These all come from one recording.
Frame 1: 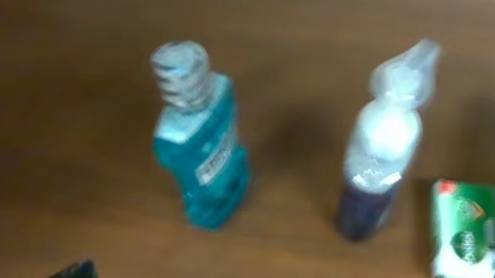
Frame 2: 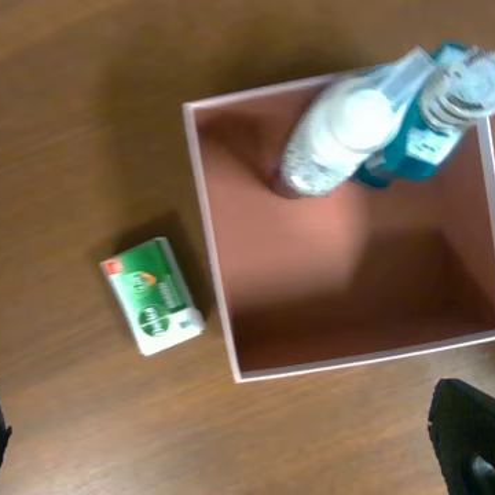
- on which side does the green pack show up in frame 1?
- right
